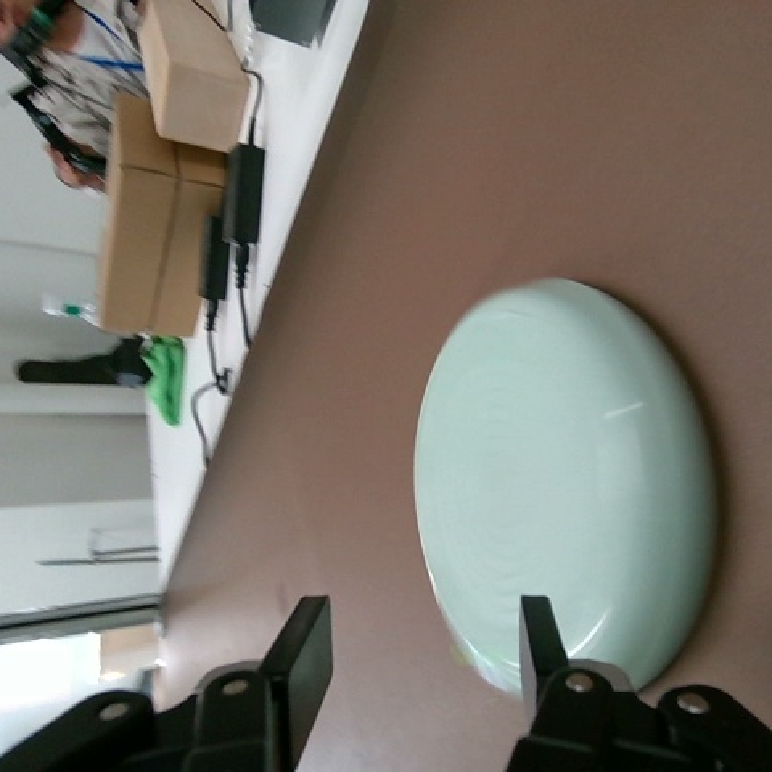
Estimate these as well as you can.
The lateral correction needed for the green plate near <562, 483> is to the right.
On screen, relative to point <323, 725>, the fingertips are higher.
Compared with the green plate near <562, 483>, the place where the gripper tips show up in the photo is lower.
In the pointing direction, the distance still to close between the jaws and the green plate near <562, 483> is 7.5 centimetres.
